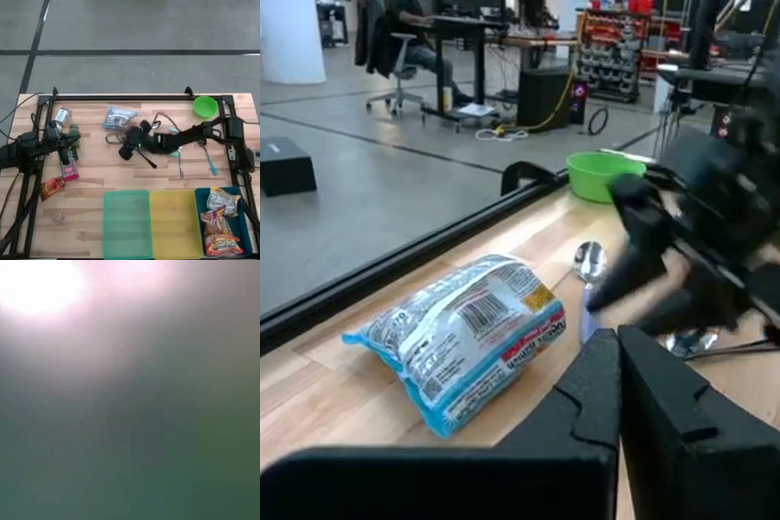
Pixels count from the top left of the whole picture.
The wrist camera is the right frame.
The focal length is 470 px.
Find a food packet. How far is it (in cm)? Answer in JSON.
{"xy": [470, 354], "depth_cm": 29.2}
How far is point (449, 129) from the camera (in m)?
4.29
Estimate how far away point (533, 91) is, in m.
4.17
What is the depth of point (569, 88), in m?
4.37
